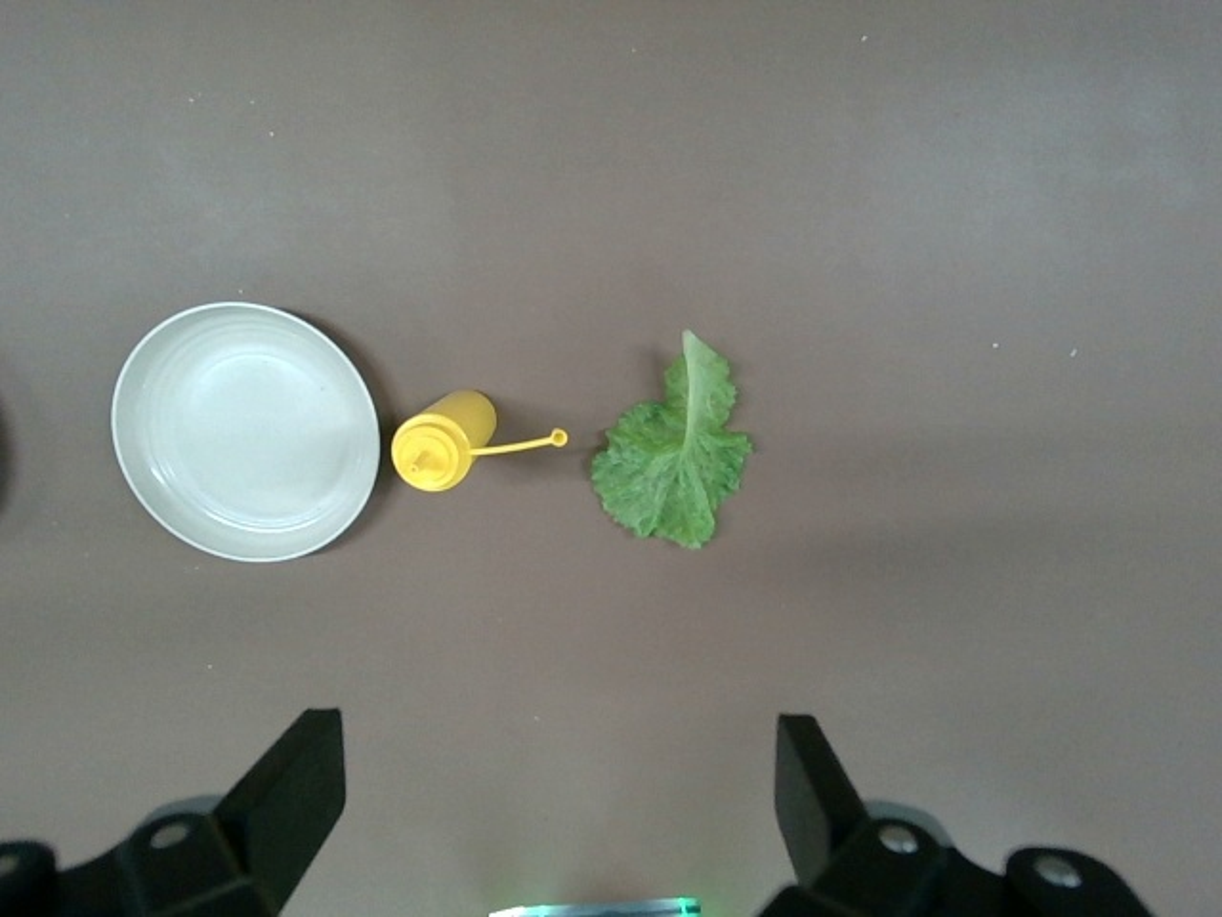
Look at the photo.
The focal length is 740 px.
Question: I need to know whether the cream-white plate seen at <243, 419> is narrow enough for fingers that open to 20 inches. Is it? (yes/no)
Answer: yes

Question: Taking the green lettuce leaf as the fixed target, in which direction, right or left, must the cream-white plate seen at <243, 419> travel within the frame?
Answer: right

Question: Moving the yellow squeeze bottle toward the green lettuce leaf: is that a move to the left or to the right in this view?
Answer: right

